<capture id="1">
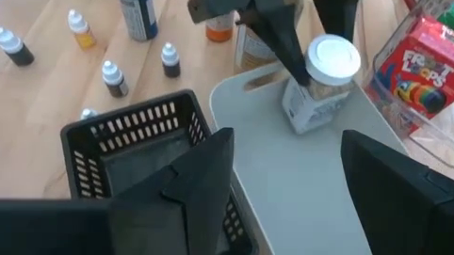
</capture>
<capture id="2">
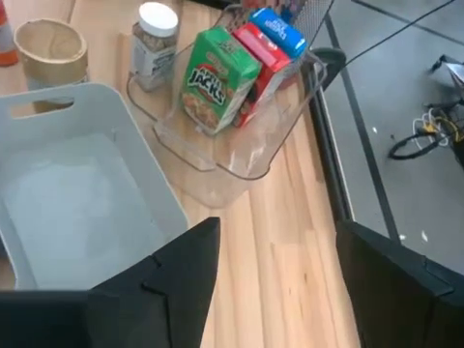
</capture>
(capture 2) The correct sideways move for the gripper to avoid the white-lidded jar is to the right.
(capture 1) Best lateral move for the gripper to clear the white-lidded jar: left.
